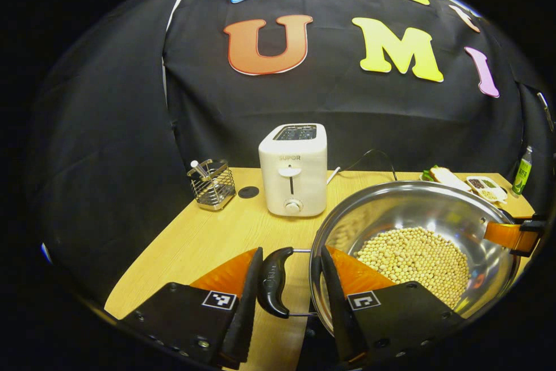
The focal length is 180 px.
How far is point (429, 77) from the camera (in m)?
0.445
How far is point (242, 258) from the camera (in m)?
0.121
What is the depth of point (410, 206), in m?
0.229
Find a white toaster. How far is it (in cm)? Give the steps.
Position in the image: (292, 149)
Opposite edges: (261, 169), (326, 169)
Size in pixels = 326 - 261 = 65 px
True size ≈ 11.1 cm
Distance from the camera = focal length · true size / size in pixels = 180 · 11.1 / 65 = 30.7 cm
